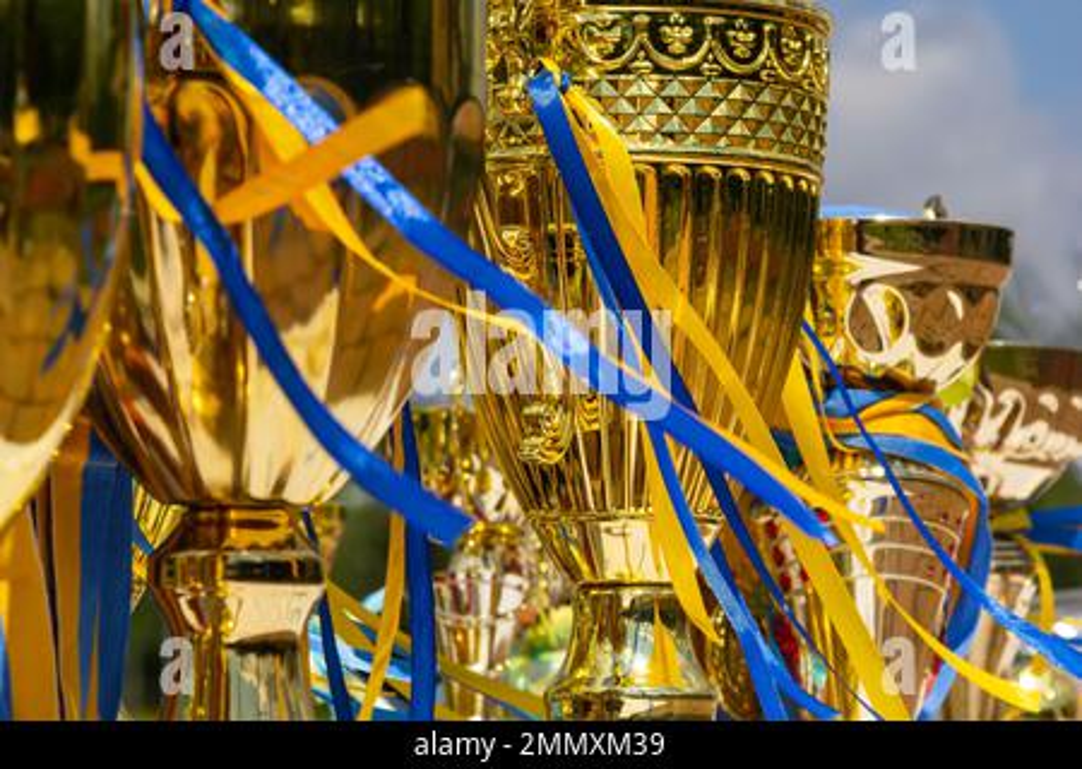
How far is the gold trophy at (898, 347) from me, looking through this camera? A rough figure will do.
2.0 meters
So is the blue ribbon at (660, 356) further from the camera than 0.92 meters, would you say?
yes
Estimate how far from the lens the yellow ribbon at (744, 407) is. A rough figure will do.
1.5 meters
